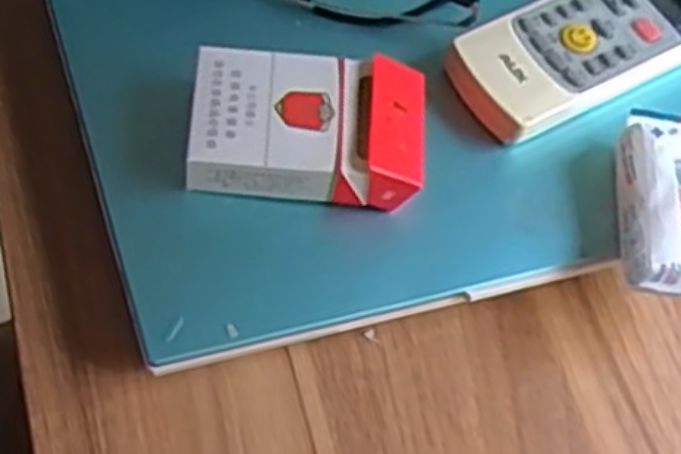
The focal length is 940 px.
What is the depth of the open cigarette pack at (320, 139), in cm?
39.5
